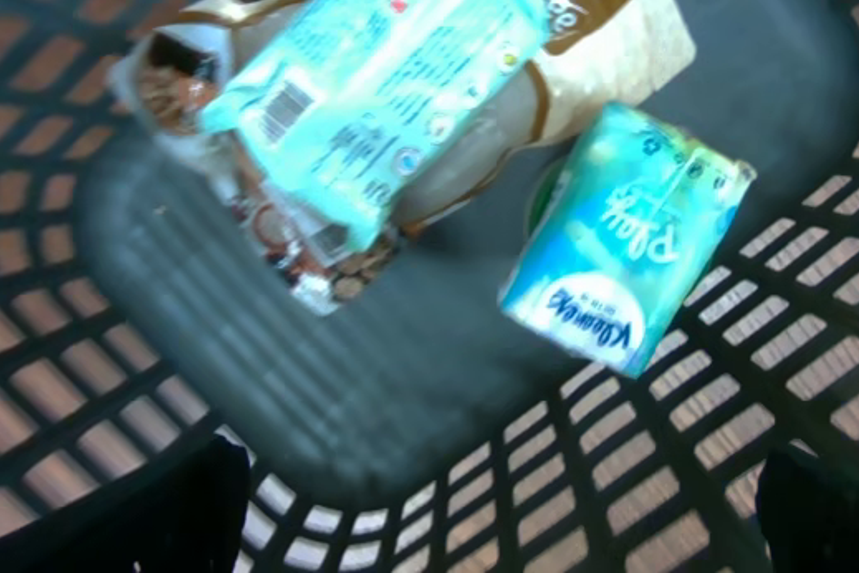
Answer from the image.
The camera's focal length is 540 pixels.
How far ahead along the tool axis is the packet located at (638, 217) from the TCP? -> Close to 8.2 cm.
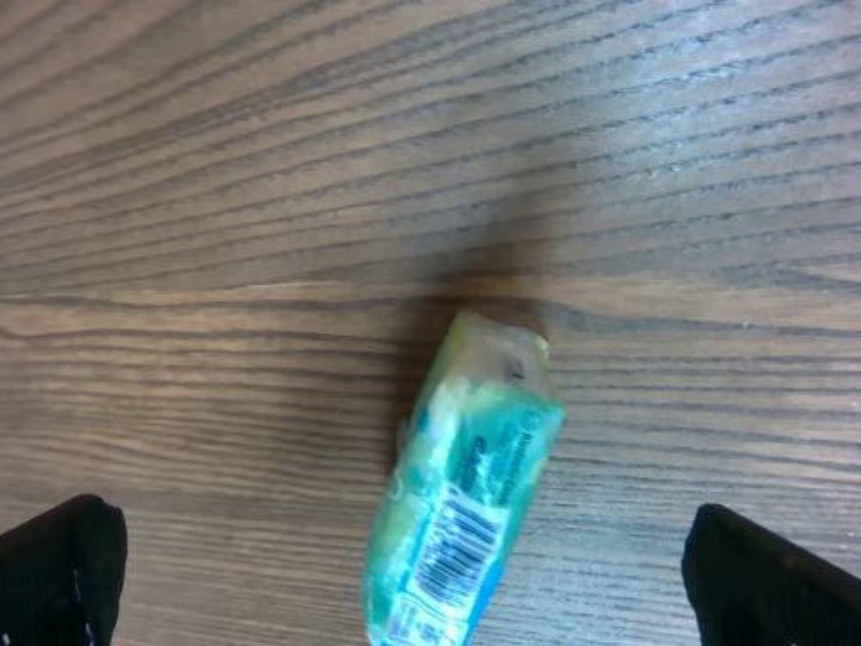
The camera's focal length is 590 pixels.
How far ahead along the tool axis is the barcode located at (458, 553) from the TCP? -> Close to 2.4 cm.
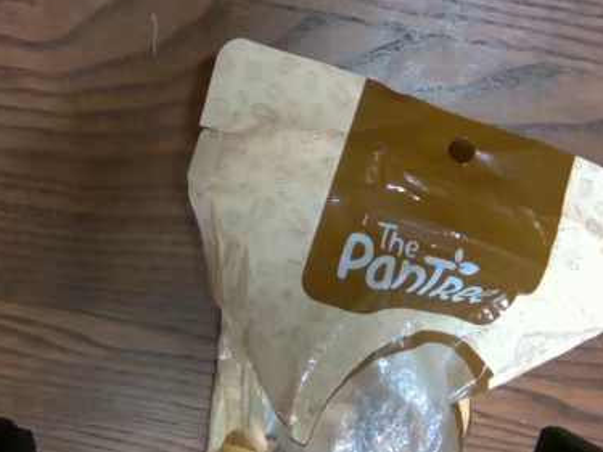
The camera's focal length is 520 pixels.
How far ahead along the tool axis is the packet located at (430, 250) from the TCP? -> Close to 6.3 cm.
